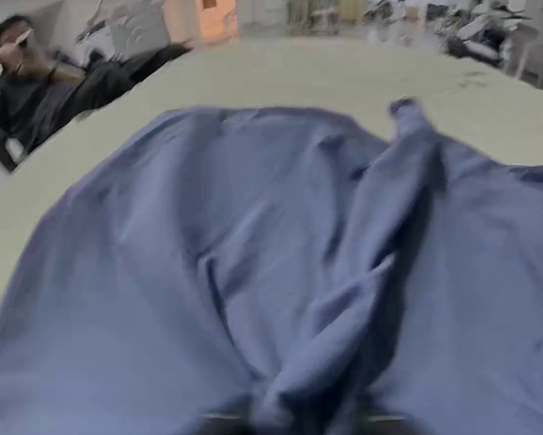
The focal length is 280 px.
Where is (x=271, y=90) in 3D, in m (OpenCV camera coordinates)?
(-0.004, -0.166, 0.345)

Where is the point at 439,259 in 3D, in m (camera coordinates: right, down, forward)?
(0.094, 0.021, 0.136)

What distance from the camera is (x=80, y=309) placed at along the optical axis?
0.462 feet

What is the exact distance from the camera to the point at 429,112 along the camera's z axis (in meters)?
0.275

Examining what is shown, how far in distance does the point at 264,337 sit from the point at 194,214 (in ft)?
0.307

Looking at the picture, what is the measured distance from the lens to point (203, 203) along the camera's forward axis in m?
0.182

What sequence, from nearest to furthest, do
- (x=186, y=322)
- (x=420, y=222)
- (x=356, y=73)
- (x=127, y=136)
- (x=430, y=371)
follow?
(x=430, y=371) < (x=186, y=322) < (x=420, y=222) < (x=127, y=136) < (x=356, y=73)

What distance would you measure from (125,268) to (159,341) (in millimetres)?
59

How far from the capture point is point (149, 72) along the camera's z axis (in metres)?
0.673

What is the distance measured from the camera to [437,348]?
0.331ft

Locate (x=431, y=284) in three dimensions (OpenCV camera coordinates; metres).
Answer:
(0.084, 0.032, 0.126)

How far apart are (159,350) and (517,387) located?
0.579 feet

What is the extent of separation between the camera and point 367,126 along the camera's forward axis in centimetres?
25.0

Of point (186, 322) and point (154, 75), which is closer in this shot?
point (186, 322)

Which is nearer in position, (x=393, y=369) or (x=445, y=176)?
(x=393, y=369)

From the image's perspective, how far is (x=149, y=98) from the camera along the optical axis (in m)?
0.425

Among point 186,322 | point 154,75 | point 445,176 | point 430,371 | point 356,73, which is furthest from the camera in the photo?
point 154,75

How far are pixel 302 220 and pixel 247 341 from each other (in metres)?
0.076

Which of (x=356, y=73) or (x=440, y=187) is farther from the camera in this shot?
(x=356, y=73)

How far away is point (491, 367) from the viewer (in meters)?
0.088

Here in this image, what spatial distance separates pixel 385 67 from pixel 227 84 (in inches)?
10.44

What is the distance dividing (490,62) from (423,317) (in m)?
4.091

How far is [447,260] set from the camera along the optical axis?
0.135 metres
